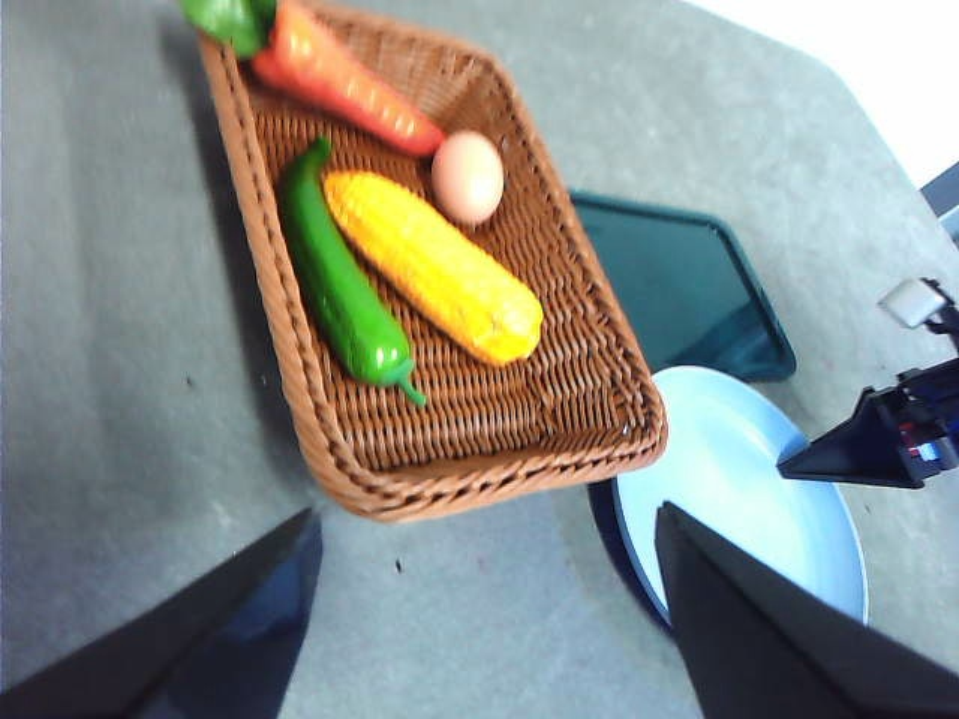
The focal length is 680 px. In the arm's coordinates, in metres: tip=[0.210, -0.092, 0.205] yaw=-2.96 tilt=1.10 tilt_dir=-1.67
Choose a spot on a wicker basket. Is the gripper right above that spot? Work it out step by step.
Wicker basket: pixel (600, 406)
Spot straight below the gripper: below the image
Error right in the image ≈ 0.143 m
Error up in the image ≈ 0.158 m
Image right, in the arm's axes = (cos(yaw), sin(yaw)) = (cos(-2.96), sin(-2.96)) = (-0.984, -0.181)
Image up, in the arm's axes = (-sin(yaw), cos(yaw)) = (0.181, -0.984)
Move = error right × image right + error up × image up = 0.143 × (-0.984, -0.181) + 0.158 × (0.181, -0.984) = (-0.112, -0.181) m
Goal = tip + move = (0.210, -0.092) + (-0.112, -0.181) = (0.098, -0.273) m
Length of the move = √((-0.112)² + (-0.181)²) = 0.213 m
Lined up (within 0.02 m)? 0.213 ≥ 0.02, so no
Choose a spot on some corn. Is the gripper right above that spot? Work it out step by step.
Corn: pixel (436, 268)
Spot straight below the gripper: below the image
Error right in the image ≈ 0.036 m
Error up in the image ≈ 0.200 m
Image right, in the arm's axes = (cos(yaw), sin(yaw)) = (cos(-2.96), sin(-2.96)) = (-0.984, -0.181)
Image up, in the arm's axes = (-sin(yaw), cos(yaw)) = (0.181, -0.984)
Move = error right × image right + error up × image up = 0.036 × (-0.984, -0.181) + 0.200 × (0.181, -0.984) = (0.001, -0.203) m
Goal = tip + move = (0.210, -0.092) + (0.001, -0.203) = (0.211, -0.295) m
Length of the move = √(0.001² + (-0.203)²) = 0.203 m
Lined up (within 0.02 m)? 0.203 ≥ 0.02, so no
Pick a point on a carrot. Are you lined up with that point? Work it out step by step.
Carrot: pixel (346, 83)
Spot straight below the gripper: below the image
Error right in the image ≈ -0.030 m
Error up in the image ≈ 0.296 m
Image right, in the arm's axes = (cos(yaw), sin(yaw)) = (cos(-2.96), sin(-2.96)) = (-0.984, -0.181)
Image up, in the arm's axes = (-sin(yaw), cos(yaw)) = (0.181, -0.984)
Move = error right × image right + error up × image up = -0.030 × (-0.984, -0.181) + 0.296 × (0.181, -0.984) = (0.083, -0.286) m
Goal = tip + move = (0.210, -0.092) + (0.083, -0.286) = (0.293, -0.378) m
Length of the move = √(0.083² + (-0.286)²) = 0.298 m
Lined up (within 0.02 m)? 0.298 ≥ 0.02, so no
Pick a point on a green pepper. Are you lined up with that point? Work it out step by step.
Green pepper: pixel (342, 286)
Spot straight below the gripper: below the image
Error right in the image ≈ -0.009 m
Error up in the image ≈ 0.173 m
Image right, in the arm's axes = (cos(yaw), sin(yaw)) = (cos(-2.96), sin(-2.96)) = (-0.984, -0.181)
Image up, in the arm's axes = (-sin(yaw), cos(yaw)) = (0.181, -0.984)
Move = error right × image right + error up × image up = -0.009 × (-0.984, -0.181) + 0.173 × (0.181, -0.984) = (0.040, -0.169) m
Goal = tip + move = (0.210, -0.092) + (0.040, -0.169) = (0.250, -0.261) m
Length of the move = √(0.040² + (-0.169)²) = 0.174 m
Lined up (within 0.02 m)? 0.174 ≥ 0.02, so no
